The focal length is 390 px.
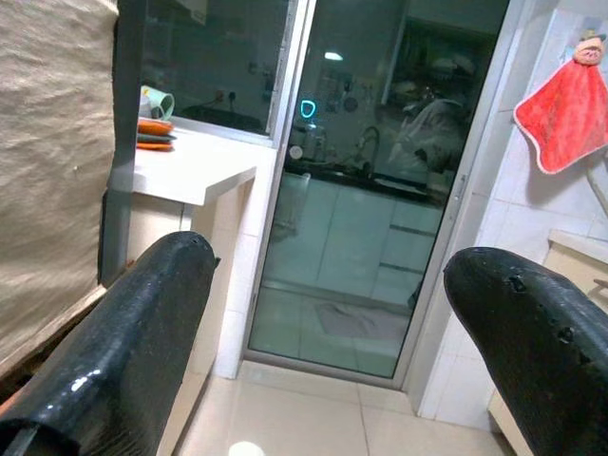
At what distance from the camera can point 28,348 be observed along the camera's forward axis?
1.176 ft

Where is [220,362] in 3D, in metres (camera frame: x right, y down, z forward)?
(-0.261, 0.440, 1.218)

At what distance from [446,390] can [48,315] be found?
3.698 feet

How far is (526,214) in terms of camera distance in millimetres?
995

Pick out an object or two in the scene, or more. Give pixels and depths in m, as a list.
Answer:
- red cloth (566, 110): 0.904 m

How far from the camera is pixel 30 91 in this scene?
11.94 inches

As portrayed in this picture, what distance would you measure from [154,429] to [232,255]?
1032mm

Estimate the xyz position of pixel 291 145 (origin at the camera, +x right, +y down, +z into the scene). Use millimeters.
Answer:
(-36, -245, 1197)

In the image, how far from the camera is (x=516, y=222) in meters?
1.00

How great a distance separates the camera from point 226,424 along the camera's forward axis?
105.9cm

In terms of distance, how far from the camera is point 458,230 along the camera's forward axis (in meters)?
1.10

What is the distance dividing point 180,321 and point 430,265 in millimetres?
1196

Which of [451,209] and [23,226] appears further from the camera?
[451,209]

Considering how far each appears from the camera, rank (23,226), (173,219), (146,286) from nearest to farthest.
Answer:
(146,286) → (23,226) → (173,219)

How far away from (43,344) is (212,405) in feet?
2.75

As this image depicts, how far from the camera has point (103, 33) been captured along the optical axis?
1.225 feet

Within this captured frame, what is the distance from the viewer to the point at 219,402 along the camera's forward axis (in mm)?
1130

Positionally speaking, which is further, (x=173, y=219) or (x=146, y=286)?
(x=173, y=219)
